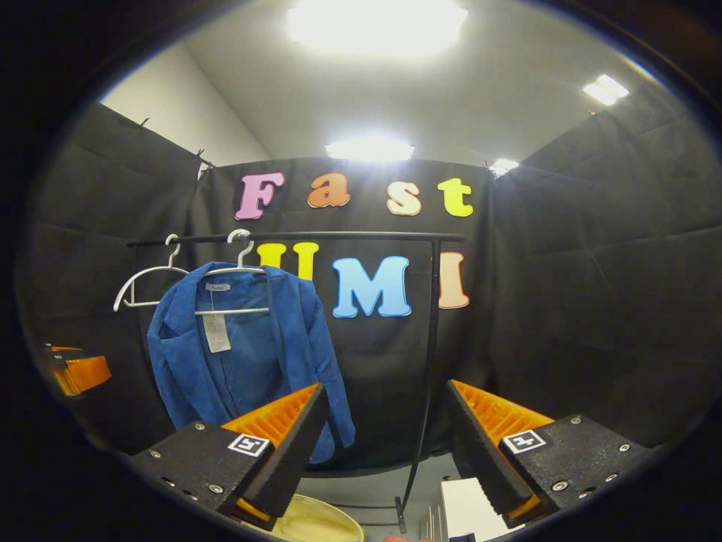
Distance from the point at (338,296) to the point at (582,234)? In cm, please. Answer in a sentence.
Going straight from the point at (582,234) to the point at (338,296) covers 102.3 centimetres.
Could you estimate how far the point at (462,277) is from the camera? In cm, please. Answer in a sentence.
The z-distance from the camera to the point at (462,277) is 108.5 centimetres.
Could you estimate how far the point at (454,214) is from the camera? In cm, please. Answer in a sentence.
The z-distance from the camera to the point at (454,214) is 116.2 centimetres.
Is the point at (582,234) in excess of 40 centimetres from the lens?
yes
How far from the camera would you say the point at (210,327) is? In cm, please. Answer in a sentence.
The distance from the camera to the point at (210,327) is 41.2 centimetres.
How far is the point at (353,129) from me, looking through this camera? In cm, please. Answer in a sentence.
The camera is separated from the point at (353,129) by 220.1 centimetres.
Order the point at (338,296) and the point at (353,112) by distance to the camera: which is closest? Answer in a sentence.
Weighing the point at (338,296) against the point at (353,112) for camera distance, the nearer is the point at (338,296).
